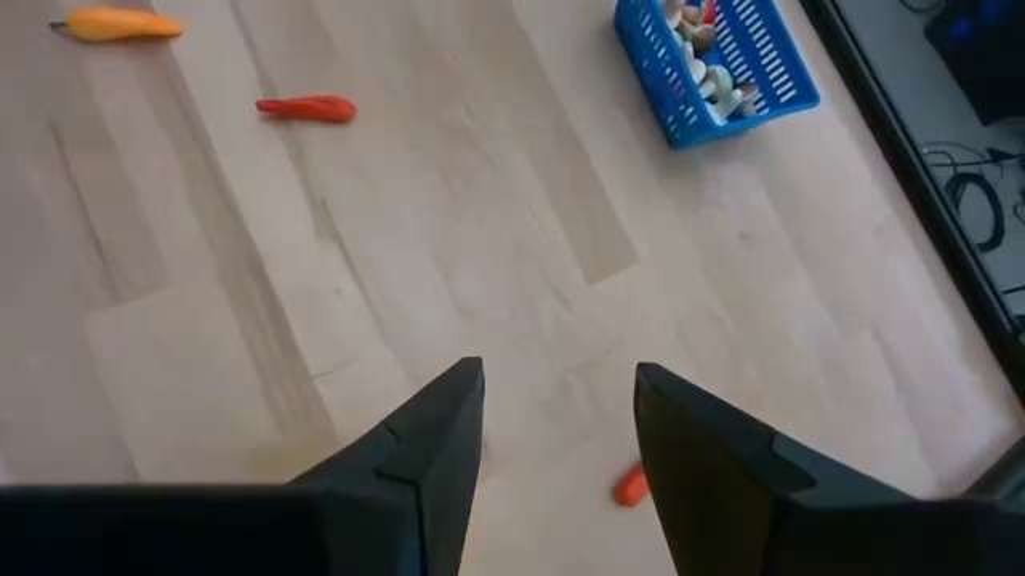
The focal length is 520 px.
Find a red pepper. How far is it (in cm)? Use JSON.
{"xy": [329, 109], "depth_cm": 32.6}
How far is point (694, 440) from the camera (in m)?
0.079
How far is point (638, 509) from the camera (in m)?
0.334
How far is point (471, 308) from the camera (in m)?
0.332
